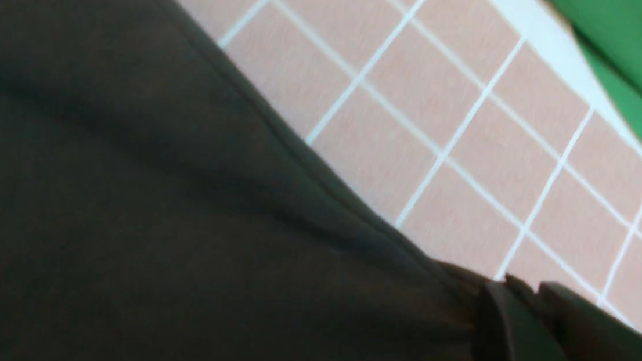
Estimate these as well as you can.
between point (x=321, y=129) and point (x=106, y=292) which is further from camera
point (x=321, y=129)

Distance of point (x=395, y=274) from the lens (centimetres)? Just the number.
19.5

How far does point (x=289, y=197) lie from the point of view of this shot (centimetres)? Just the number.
18.9

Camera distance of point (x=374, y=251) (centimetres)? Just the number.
19.5

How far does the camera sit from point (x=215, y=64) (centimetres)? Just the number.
19.1

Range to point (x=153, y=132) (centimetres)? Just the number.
17.8

